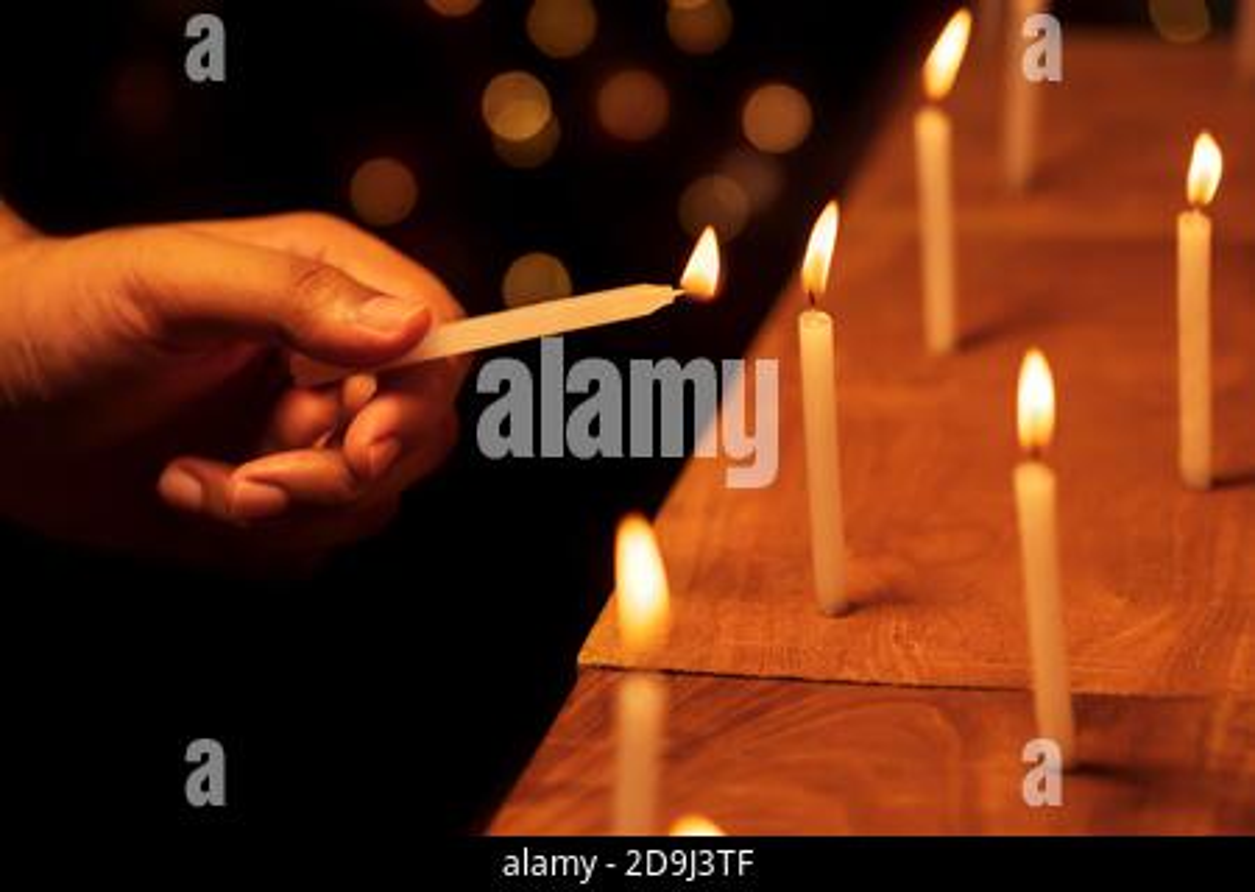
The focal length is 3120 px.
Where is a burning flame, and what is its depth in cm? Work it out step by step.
Pixel: (640, 586)
Endpoints: (634, 514), (645, 653)
Span in the image = √((645 − 634)² + (653 − 514)²) = 139 px
Physical span ≈ 3.3 cm
Distance = focal length × physical span ÷ span in the image = 3120 × 3.3 ÷ 139 = 74.1 cm
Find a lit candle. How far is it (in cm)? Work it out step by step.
Pixel: (542, 319)
Endpoints: (297, 380), (715, 274)
Span in the image = √((715 − 297)² + (380 − 274)²) = 431 px
Physical span ≈ 11.2 cm
Distance = focal length × physical span ÷ span in the image = 3120 × 11.2 ÷ 431 = 81.1 cm
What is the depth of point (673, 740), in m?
0.769
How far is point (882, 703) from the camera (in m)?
0.782
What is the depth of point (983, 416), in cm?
93.6
